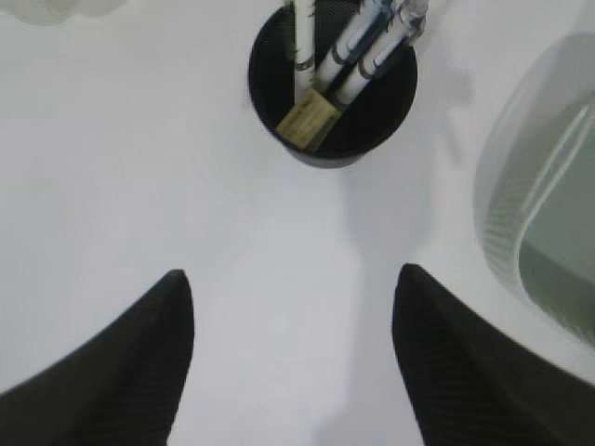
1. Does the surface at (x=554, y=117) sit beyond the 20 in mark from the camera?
no
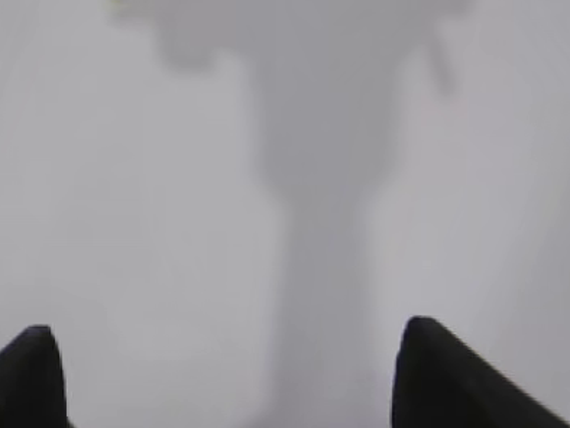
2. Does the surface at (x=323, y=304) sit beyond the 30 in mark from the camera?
no
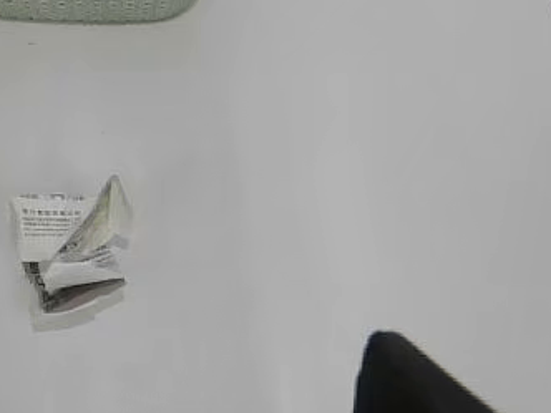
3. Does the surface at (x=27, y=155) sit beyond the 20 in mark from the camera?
no
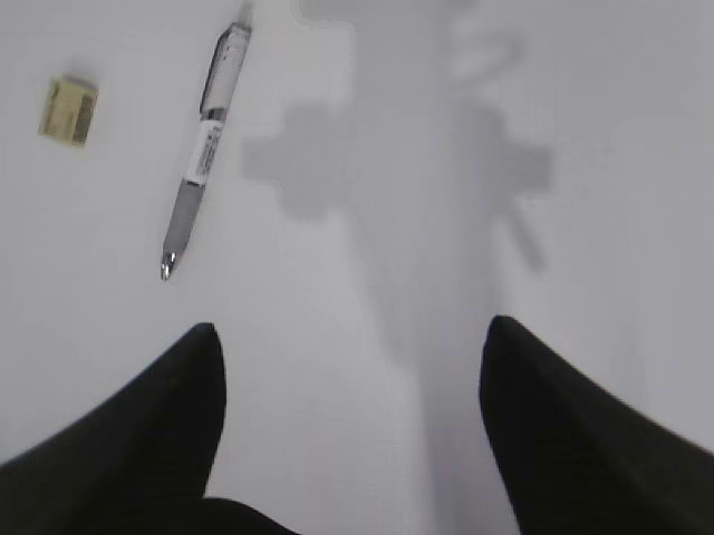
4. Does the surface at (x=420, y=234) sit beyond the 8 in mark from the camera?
yes
